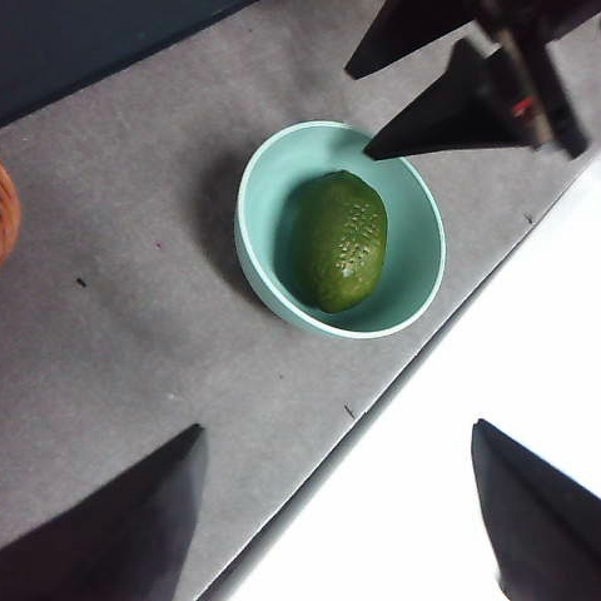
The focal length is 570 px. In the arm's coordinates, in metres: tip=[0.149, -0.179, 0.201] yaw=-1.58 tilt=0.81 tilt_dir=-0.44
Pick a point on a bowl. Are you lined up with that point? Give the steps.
Bowl: at (304, 150)
Going straight down, the gripper lands at: (195, 484)
Gap right in the image ≈ 0.037 m
Gap up in the image ≈ 0.175 m
Image right, in the arm's axes = (cos(yaw), sin(yaw)) = (cos(-1.58), sin(-1.58)) = (-0.009, -1.000)
Image up, in the arm's axes = (-sin(yaw), cos(yaw)) = (1.000, -0.009)
Move = gap right · image right + gap up · image up = 0.037 · (-0.009, -1.000) + 0.175 · (1.000, -0.009) = (0.175, -0.039) m
New position = tip + move = (0.149, -0.179) + (0.175, -0.039) = (0.324, -0.218) m
Distance to move = √(0.175² + (-0.039)²) = 0.179 m
Lined up (within 0.02 m)? 0.179 ≥ 0.02, so no
